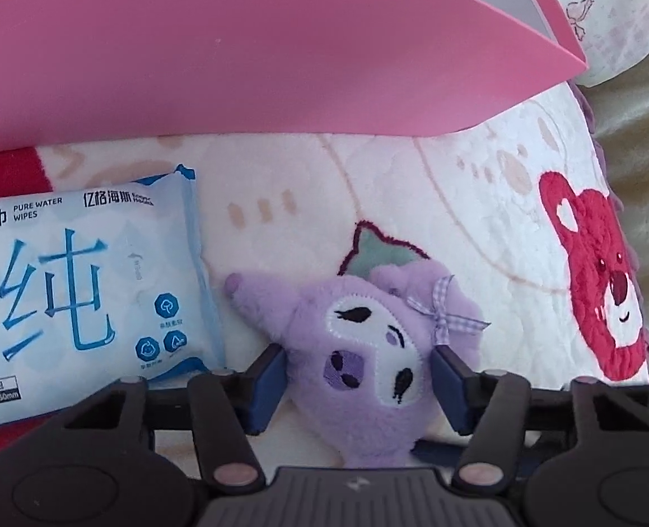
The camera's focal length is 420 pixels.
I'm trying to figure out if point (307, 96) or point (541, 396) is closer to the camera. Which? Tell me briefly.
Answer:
Point (541, 396) is closer to the camera.
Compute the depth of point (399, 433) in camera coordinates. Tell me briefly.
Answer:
141 millimetres or so.
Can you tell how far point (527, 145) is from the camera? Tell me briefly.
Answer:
Estimated at 318 millimetres.
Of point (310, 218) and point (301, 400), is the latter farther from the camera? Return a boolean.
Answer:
False
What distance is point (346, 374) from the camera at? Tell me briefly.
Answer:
Somewhere near 141 millimetres.
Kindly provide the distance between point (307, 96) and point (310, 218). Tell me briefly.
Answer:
They're about 57 millimetres apart.
